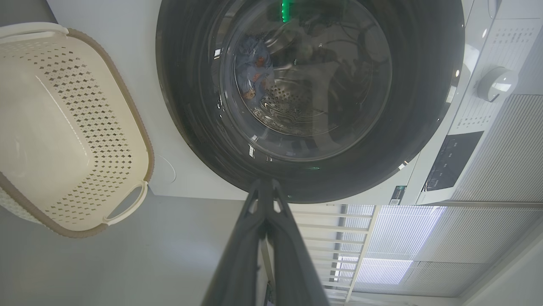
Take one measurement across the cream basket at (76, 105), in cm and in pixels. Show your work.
Real size ≈ 30.2 cm
Edge pixels: (76, 31), (76, 237)
Size in the image = 237 - 31 = 206 px
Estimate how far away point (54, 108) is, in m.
0.37
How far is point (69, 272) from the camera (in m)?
0.38
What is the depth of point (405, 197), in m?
0.45
